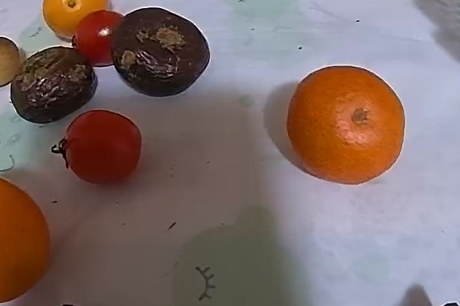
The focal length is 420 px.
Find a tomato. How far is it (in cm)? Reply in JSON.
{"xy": [103, 146], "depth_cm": 13.1}
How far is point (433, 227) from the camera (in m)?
0.133
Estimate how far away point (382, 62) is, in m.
0.185
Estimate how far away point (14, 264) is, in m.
0.105
